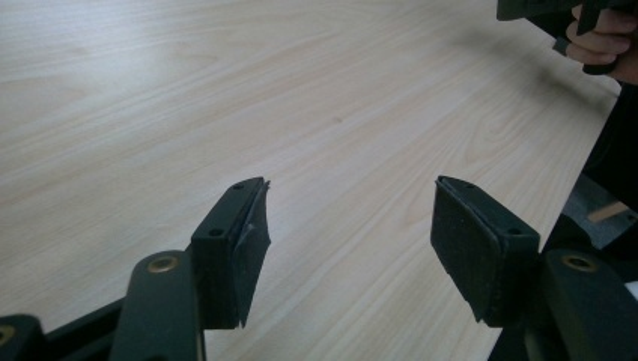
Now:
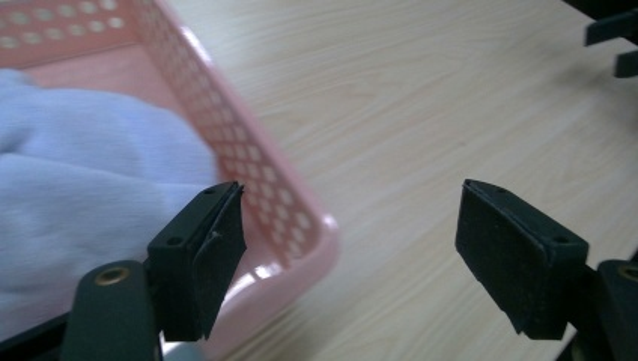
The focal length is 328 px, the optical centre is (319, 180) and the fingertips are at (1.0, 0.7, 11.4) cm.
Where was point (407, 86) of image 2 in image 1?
[268, 48]
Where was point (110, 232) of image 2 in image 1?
out of view
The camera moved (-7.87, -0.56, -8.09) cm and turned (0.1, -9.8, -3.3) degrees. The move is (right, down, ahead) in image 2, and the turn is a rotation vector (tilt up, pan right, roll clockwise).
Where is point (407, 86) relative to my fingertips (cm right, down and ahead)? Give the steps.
Same point in image 1: (268, 48)
Lens distortion: small
Corrected for the turn = (268, 48) rotated by (-0.1, 9.8, 3.3) degrees = (332, 49)
Disparity in x = 332 - 407 = -75 px
Pixels from centre = 332 - 319 = 13 px
Depth = (focal length * move right - pixels from centre * move ahead) / disparity = (328 * (-7.87) - 13 * (-8.09)) / (-75) = (-2581.36 - (-105.17)) / (-75) = -2476.19 / (-75) = 33.0 cm
Right of the camera = (x - centre x) * depth / focal length = (407 - 319) * 33.0 / 328 = 8.9 cm
Down from the camera = (y - centre y) * depth / focal length = (86 - 180) * 33.0 / 328 = -9.5 cm
Offset = (right, down, depth) - fingertips = (8.9, -9.5, 33.0) - (1.0, 0.7, 11.4) = (7.9, -10.2, 21.6) cm
Would the fingertips close on that exact spot? no
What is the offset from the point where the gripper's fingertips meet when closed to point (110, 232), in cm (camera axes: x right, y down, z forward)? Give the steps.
Same point in image 1: out of view, so can't triangulate
Depth ~ 15.6 cm
Right of the camera = (x - centre x) * depth / focal length = (110 - 319) * 15.6 / 328 = -9.9 cm
Down from the camera = (y - centre y) * depth / focal length = (232 - 180) * 15.6 / 328 = 2.5 cm
Offset = (right, down, depth) - fingertips = (-9.9, 2.5, 15.6) - (1.0, 0.7, 11.4) = (-10.9, 1.8, 4.2) cm
Would the fingertips close on that exact spot? no
